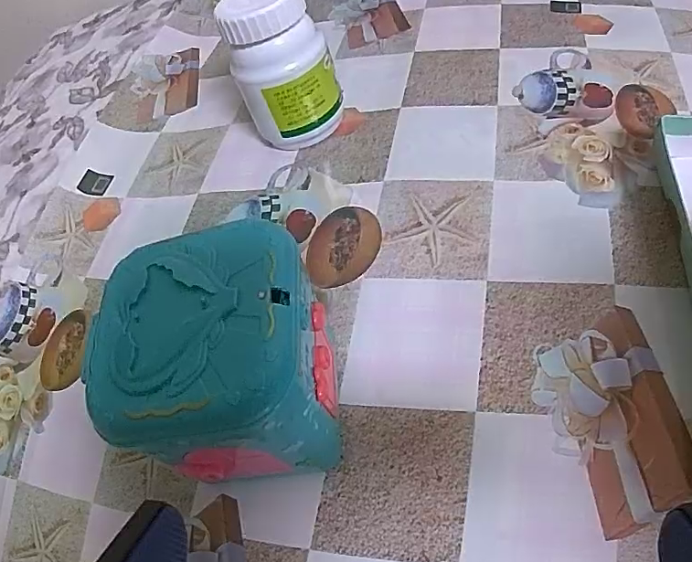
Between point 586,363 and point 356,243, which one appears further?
point 356,243

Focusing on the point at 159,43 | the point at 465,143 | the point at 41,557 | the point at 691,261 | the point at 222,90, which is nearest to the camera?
the point at 691,261

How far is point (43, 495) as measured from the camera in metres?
0.263

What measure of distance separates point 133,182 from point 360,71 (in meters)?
0.180

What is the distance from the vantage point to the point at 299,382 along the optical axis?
0.176 metres

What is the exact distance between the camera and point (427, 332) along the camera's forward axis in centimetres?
25.7

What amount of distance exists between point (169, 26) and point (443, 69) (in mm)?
279

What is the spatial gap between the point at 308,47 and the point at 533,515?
0.268 metres

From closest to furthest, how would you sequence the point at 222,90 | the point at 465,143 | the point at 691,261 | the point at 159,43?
the point at 691,261 < the point at 465,143 < the point at 222,90 < the point at 159,43

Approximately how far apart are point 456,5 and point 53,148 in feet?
1.235

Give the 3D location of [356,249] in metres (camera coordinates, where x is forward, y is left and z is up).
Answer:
(0.296, -0.006, 0.016)

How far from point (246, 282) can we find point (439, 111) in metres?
0.211

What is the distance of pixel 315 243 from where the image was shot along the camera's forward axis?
30.7cm

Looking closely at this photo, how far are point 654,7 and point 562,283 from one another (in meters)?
0.286

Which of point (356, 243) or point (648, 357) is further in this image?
point (356, 243)

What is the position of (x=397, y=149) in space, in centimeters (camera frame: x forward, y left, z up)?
(33.3, -2.9, 8.0)

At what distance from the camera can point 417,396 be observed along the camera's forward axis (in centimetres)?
24.1

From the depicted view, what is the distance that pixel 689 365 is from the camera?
212 mm

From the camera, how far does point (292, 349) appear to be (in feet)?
0.574

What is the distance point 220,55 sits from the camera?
0.461 meters

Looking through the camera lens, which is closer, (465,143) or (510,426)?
(510,426)

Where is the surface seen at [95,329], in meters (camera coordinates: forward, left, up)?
(0.197, 0.095, -0.016)

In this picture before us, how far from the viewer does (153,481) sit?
251 millimetres
